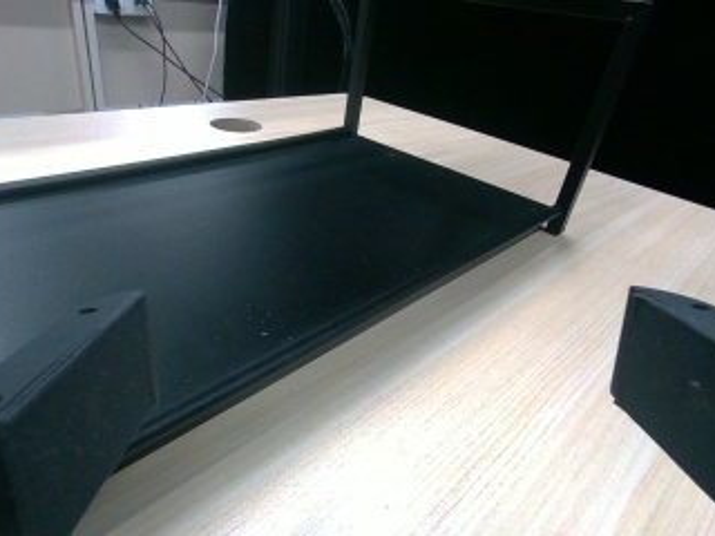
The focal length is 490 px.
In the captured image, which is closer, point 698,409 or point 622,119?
point 698,409

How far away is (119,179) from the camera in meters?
0.311

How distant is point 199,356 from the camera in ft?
0.600

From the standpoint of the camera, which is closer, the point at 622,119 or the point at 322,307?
the point at 322,307

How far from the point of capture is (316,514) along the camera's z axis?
14.6 cm

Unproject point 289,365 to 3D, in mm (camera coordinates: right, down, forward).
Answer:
(-26, 38, 186)

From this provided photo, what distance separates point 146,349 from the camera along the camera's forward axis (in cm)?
9.1

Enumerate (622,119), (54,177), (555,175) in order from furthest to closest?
1. (622,119)
2. (555,175)
3. (54,177)

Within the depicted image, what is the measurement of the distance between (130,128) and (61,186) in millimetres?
173

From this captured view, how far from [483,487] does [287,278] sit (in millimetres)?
128

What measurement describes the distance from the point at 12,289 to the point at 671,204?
0.512 meters

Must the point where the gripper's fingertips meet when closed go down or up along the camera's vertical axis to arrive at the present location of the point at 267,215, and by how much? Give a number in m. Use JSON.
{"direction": "up", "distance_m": 0.039}

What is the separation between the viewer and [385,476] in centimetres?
16.0

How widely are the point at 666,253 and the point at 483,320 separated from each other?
0.196 m

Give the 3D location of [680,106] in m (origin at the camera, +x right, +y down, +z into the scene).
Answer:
(0.581, -0.292, 0.885)

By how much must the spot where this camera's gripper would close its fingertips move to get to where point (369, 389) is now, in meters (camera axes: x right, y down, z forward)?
(-0.002, 0.042, 0.082)

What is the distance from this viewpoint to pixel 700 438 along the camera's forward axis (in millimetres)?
75

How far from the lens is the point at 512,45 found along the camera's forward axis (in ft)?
3.455

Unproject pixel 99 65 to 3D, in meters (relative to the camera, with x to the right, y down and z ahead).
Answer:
(-0.818, -0.640, 1.494)

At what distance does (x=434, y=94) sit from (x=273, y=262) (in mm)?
1090

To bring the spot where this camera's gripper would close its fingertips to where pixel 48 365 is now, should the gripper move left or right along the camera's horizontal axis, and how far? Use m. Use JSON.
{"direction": "left", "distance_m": 0.050}

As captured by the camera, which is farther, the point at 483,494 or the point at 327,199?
the point at 327,199

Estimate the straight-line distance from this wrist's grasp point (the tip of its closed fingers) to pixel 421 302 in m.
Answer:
0.144

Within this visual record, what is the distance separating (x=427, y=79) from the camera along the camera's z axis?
1232mm

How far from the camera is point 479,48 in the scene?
1114 millimetres

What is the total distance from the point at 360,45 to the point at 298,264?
258 mm

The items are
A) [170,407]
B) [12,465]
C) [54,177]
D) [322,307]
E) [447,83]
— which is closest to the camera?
[12,465]
